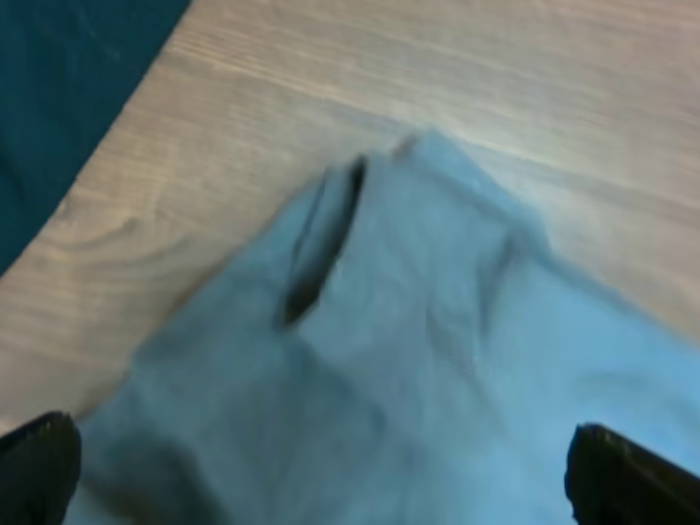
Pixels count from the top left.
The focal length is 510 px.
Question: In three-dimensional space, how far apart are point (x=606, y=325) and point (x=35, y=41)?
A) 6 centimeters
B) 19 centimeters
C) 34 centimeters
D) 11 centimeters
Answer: C

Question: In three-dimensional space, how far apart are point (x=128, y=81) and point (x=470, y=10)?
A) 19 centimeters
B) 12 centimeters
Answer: A

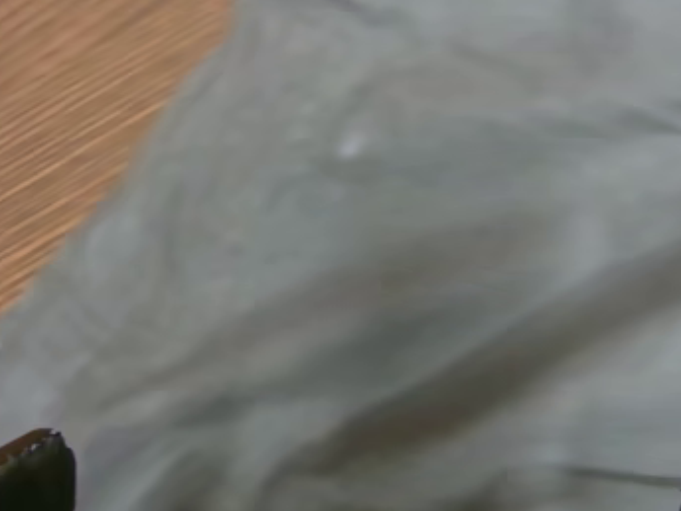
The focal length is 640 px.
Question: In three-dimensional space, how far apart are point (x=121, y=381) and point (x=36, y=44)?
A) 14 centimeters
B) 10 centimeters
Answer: A

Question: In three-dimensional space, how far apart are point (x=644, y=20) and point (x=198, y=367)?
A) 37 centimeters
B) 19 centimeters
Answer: B

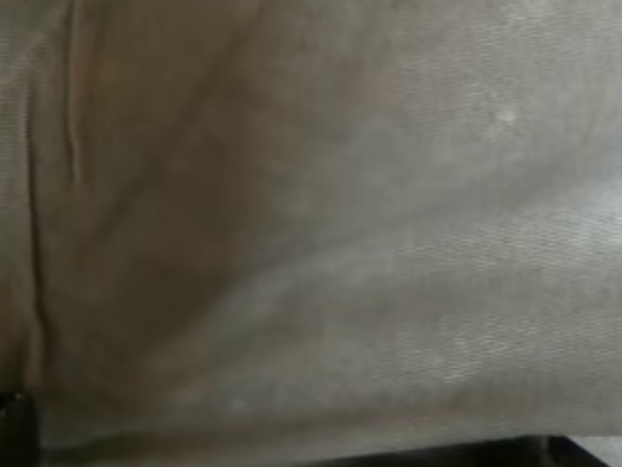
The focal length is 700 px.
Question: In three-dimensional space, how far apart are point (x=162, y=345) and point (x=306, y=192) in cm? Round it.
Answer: 3 centimeters.

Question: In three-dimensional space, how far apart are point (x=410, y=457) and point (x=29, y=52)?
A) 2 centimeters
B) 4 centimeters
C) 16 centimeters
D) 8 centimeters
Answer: D

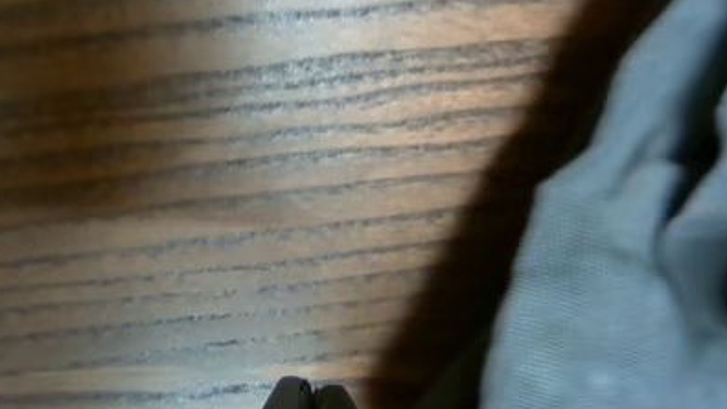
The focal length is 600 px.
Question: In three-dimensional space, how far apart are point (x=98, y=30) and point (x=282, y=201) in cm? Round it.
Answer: 5 centimeters.

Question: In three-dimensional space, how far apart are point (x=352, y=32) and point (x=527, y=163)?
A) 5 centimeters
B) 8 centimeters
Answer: A

